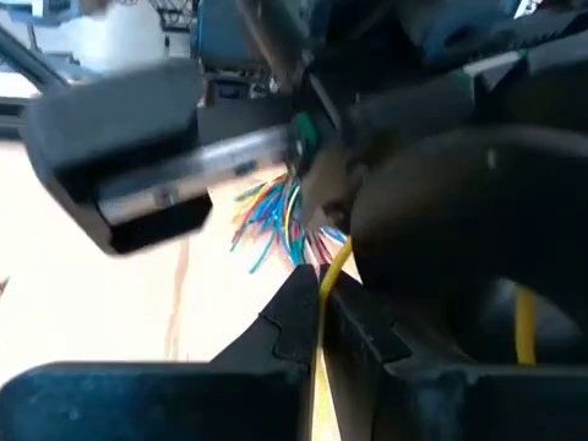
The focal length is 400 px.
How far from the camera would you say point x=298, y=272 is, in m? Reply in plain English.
The distance between the camera and point x=298, y=272 comes out to 0.098m.
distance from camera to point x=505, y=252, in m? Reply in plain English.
The range from the camera to point x=505, y=252 is 0.074m.
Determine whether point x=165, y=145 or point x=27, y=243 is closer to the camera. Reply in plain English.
Of point x=165, y=145 and point x=27, y=243, the shallower in depth is point x=165, y=145.
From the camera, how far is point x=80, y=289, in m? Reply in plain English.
In camera coordinates, point x=80, y=289 has a depth of 0.292m.
